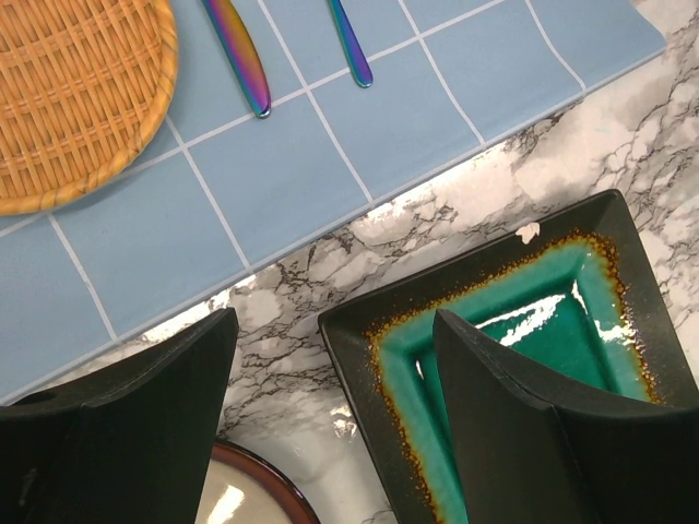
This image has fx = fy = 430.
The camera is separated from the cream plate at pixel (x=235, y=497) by 0.24 m.
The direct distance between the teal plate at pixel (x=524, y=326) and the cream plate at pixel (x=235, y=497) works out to 0.20 m.
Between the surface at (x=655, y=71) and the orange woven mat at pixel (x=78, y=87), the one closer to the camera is the orange woven mat at pixel (x=78, y=87).
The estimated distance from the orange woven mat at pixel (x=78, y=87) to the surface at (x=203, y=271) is 0.12 m.
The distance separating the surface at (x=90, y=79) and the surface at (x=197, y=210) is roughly 0.09 m.
